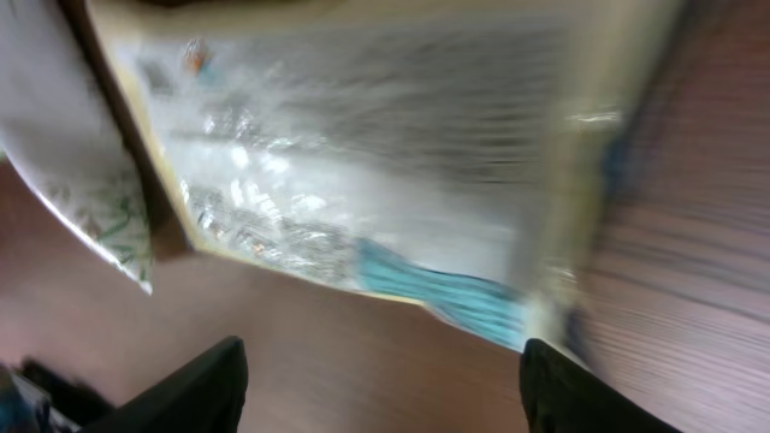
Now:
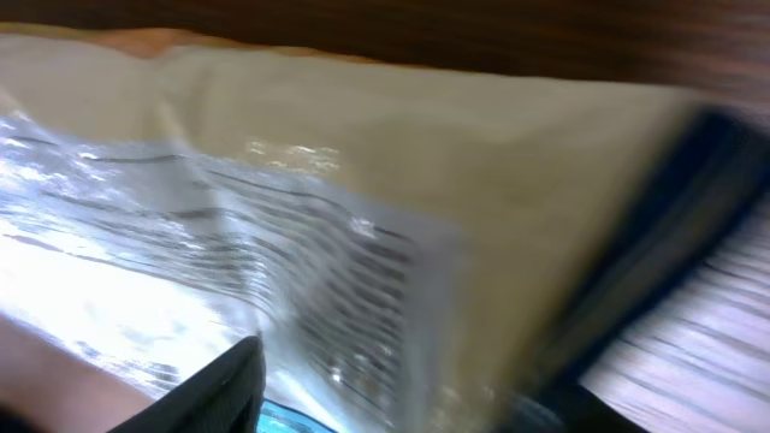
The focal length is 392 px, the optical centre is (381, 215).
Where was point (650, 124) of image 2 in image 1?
out of view
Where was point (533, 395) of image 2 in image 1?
on the gripper
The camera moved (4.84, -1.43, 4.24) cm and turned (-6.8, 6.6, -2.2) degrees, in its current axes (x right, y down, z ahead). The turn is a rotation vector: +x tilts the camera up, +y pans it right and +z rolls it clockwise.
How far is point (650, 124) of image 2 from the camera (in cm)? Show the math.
Match in image 1: out of view, so can't triangulate
Estimated depth: about 6.4 cm
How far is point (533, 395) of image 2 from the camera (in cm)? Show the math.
Match in image 1: it moves with the camera, so can't triangulate
Estimated depth: about 7.6 cm
